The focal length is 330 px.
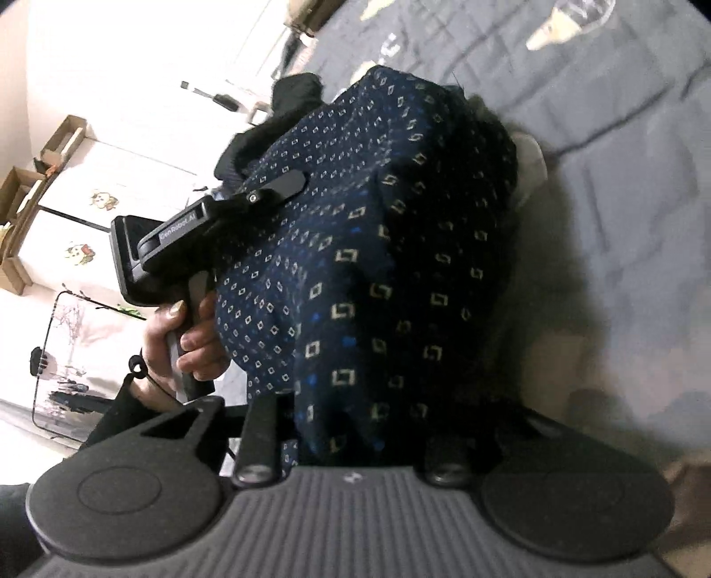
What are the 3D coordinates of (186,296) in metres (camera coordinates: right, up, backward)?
(-0.139, 0.003, -0.252)

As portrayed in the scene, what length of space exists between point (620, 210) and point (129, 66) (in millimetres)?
2464

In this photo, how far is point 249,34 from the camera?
4.173 feet

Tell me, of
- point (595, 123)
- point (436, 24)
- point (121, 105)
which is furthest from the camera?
point (121, 105)

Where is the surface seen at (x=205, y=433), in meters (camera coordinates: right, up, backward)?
(-0.036, -0.033, -0.071)

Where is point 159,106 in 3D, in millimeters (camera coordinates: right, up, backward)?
(-1325, 1332, -1696)

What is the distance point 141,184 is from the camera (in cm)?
201.5

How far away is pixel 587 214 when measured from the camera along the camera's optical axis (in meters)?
0.108

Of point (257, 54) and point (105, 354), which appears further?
point (105, 354)

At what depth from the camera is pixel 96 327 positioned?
1.909 meters

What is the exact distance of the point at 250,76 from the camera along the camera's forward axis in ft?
5.072

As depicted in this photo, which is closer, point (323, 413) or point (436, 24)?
point (323, 413)

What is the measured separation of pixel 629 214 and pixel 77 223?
2.560 m

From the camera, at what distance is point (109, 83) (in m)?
1.416

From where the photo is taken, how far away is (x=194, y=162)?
2.217 m

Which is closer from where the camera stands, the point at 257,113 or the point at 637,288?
the point at 637,288

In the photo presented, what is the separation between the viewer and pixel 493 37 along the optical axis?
182mm

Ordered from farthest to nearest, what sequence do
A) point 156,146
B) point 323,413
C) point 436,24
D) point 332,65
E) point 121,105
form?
point 156,146
point 121,105
point 332,65
point 436,24
point 323,413

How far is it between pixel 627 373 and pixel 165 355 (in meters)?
0.331

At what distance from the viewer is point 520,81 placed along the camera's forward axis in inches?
6.05

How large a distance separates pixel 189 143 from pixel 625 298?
2.622m

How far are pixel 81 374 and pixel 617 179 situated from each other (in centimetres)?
270.2

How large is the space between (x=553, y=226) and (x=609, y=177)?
0.118ft
